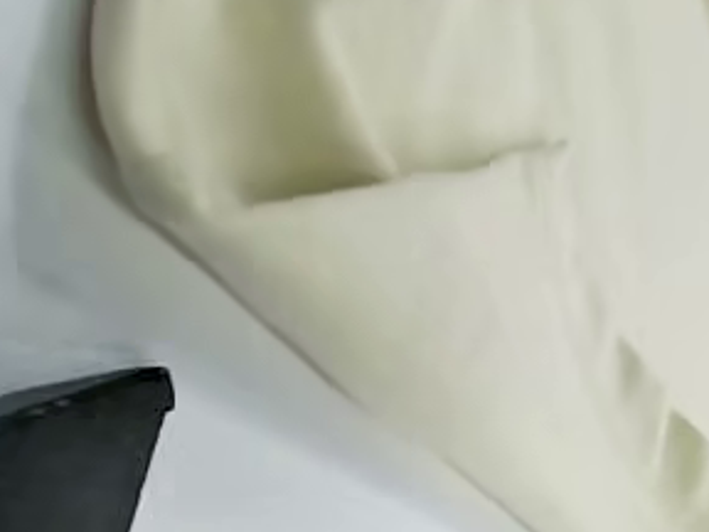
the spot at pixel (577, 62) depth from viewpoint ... 18.1 cm
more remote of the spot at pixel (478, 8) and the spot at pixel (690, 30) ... the spot at pixel (690, 30)
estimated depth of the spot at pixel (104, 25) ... 9.5 cm
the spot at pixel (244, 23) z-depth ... 10.9 cm
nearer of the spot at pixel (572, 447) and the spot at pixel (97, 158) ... the spot at pixel (97, 158)
